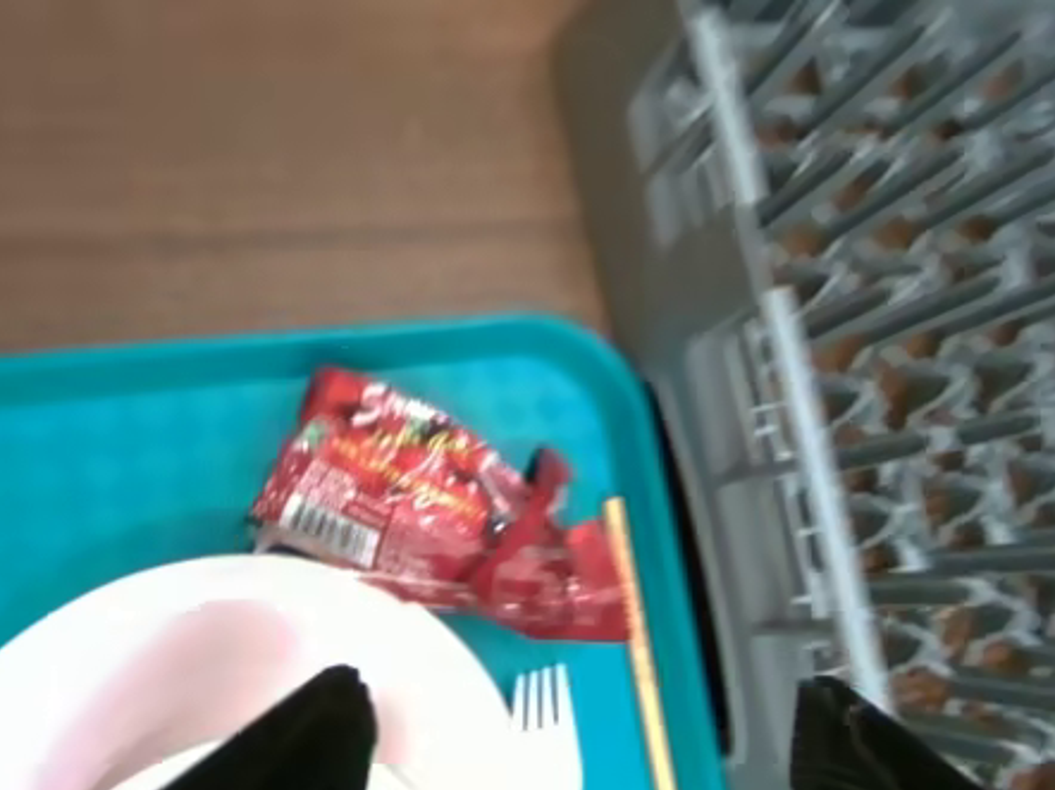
Could you tell me how long the shiny red snack wrapper at column 435, row 509 is in the real world in mm?
118mm
I'm about to grab the shiny red snack wrapper at column 435, row 509. How wide is it in mm?
60mm
Compute the norm of the vector from the white round plate at column 177, row 693 to the teal serving tray at column 58, row 406. Answer in mm.
103mm
